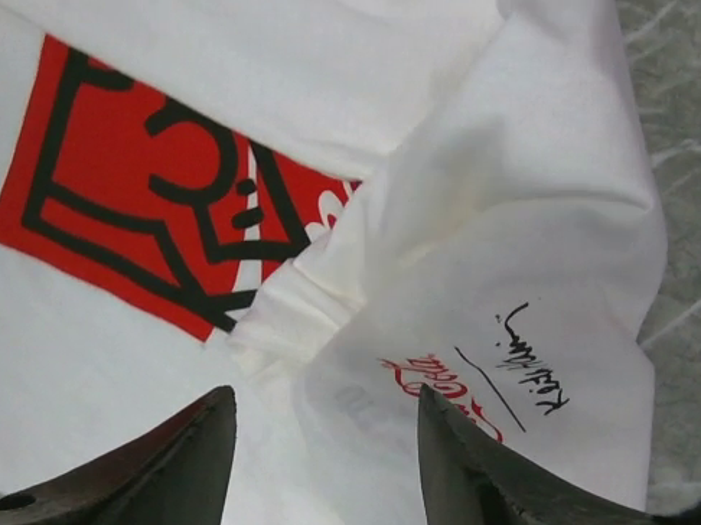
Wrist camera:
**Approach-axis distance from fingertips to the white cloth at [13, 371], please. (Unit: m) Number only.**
0.069

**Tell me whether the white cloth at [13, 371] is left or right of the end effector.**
left

